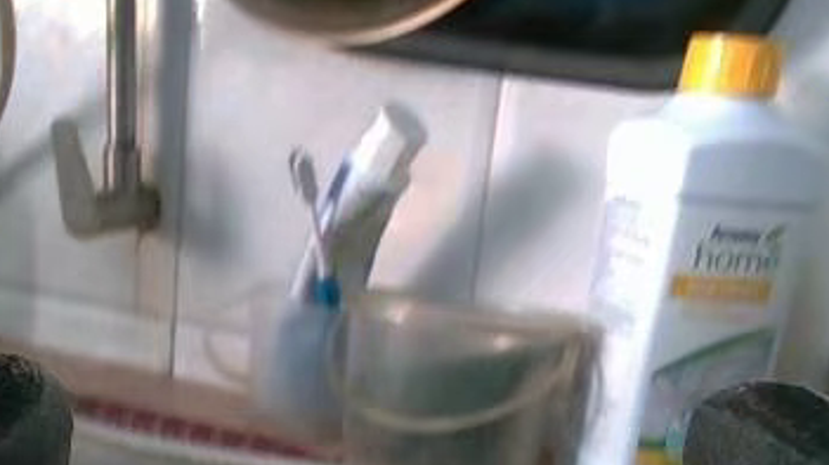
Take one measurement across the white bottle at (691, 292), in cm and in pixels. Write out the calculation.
Physical size ≈ 8.6 cm
Edges: (591, 280), (790, 304)
Apparent size = √((790 − 591)² + (304 − 280)²) = 200 px
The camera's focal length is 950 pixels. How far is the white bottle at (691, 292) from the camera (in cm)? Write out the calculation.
Depth = focal length × physical size ÷ apparent size = 950 × 8.6 ÷ 200 = 40.9 cm
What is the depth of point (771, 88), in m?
0.399
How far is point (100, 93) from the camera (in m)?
0.602
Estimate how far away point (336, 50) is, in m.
0.534
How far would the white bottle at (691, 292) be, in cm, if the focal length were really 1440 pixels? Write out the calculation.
Depth = focal length × physical size ÷ apparent size = 1440 × 8.6 ÷ 200 = 61.9 cm
